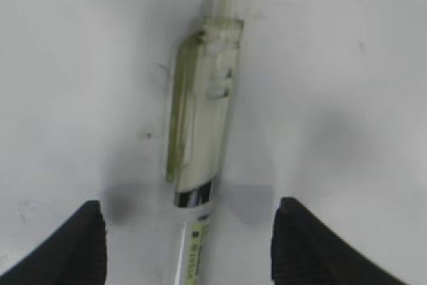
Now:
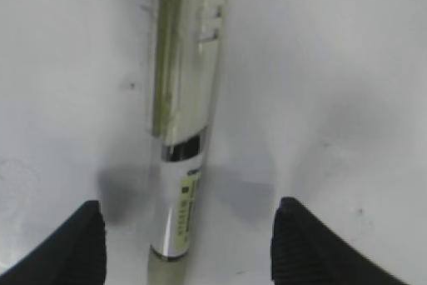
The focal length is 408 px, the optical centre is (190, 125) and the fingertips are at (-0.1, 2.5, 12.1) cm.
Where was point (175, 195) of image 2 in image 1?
[185, 239]
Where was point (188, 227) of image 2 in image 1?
[198, 271]
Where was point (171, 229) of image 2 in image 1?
[182, 272]
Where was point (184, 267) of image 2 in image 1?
out of view
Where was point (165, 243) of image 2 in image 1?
out of view
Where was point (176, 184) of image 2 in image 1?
[187, 229]
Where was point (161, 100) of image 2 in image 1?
[175, 149]
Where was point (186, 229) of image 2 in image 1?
[196, 273]
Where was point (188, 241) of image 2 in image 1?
[198, 282]
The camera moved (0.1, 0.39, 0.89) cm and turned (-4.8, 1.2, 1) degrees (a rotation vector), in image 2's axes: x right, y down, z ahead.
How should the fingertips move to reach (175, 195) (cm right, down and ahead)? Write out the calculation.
In image 1: (185, 239)
Lens distortion: small
Corrected for the turn = (185, 239) rotated by (4.8, -1.2, -1) degrees = (178, 203)
Disparity in y = 203 - 195 = 8 px, too small to triangulate
Depth by eye ≈ 11.3 cm
Right of the camera = (x - centre x) × depth / focal length = (175 - 190) × 11.3 / 408 = -0.4 cm
Down from the camera = (y - centre y) × depth / focal length = (195 - 125) × 11.3 / 408 = 1.9 cm
Offset = (right, down, depth) - fingertips = (-0.4, 1.9, 11.3) - (-0.1, 2.5, 12.1) = (-0.3, -0.6, -0.8) cm
Between the fingers? yes
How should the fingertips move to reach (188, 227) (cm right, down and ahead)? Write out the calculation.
In image 1: (198, 271)
Lens distortion: small
Corrected for the turn = (198, 271) rotated by (4.8, -1.2, -1) degrees = (192, 233)
Disparity in y = 233 - 227 = 6 px, too small to triangulate
Depth by eye ≈ 11.9 cm
Right of the camera = (x - centre x) × depth / focal length = (188 - 190) × 11.9 / 408 = -0.1 cm
Down from the camera = (y - centre y) × depth / focal length = (227 - 125) × 11.9 / 408 = 3.0 cm
Offset = (right, down, depth) - fingertips = (-0.1, 3.0, 11.9) - (-0.1, 2.5, 12.1) = (0.0, 0.5, -0.2) cm
Between the fingers? yes
